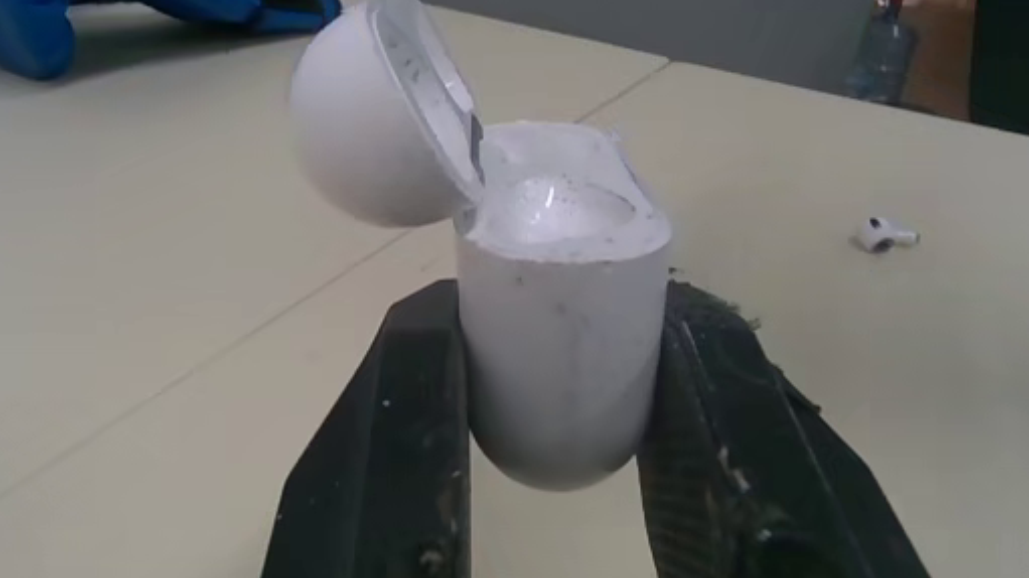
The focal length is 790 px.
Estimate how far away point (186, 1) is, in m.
0.539
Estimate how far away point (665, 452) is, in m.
0.075
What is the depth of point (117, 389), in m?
0.248
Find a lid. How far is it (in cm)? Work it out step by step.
Location: (387, 127)
Edges: (331, 25), (435, 221)
Apparent size = √((435 - 331)² + (221 - 25)²) = 222 px
True size ≈ 2.0 cm
Distance from the camera = focal length × true size / apparent size = 790 × 2.0 / 222 = 7.1 cm
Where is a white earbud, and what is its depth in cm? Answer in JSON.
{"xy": [878, 236], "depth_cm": 38.6}
